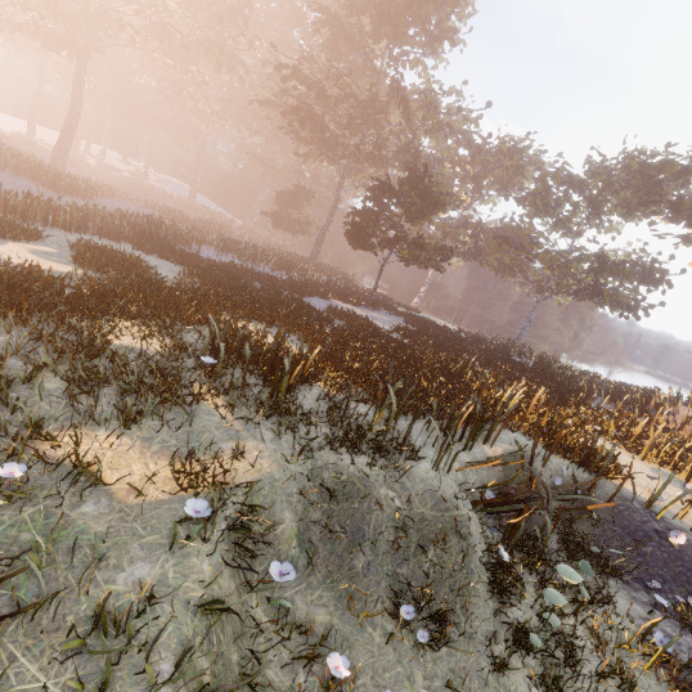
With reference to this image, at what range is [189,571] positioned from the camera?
3448 millimetres

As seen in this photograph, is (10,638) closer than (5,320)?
Yes

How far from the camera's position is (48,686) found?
2369mm

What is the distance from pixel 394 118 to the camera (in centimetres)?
5689

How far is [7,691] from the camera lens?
227 cm

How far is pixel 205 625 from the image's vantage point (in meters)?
3.28

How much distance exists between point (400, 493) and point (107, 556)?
399 cm

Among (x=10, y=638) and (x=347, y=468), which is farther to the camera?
(x=347, y=468)

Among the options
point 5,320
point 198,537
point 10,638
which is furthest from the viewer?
point 5,320

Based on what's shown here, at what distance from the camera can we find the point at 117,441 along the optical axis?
15.7 ft

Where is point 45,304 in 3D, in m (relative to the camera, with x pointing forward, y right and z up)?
(7.75, -5.86, 0.80)

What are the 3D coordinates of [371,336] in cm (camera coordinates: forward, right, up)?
(1674, 97, 36)

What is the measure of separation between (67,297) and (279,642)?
805 centimetres

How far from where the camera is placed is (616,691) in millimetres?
5385

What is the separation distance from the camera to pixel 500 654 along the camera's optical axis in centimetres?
511

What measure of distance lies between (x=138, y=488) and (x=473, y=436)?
705cm

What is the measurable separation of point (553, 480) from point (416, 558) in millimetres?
5148

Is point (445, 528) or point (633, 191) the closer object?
point (445, 528)

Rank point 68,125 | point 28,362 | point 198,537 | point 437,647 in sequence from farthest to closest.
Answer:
point 68,125 > point 28,362 > point 437,647 > point 198,537

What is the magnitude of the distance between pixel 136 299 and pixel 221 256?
17.2 m

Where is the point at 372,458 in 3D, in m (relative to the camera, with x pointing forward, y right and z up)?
(6.60, 0.41, -1.82)

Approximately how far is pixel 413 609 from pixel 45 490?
428 centimetres

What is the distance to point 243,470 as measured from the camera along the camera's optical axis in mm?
5168
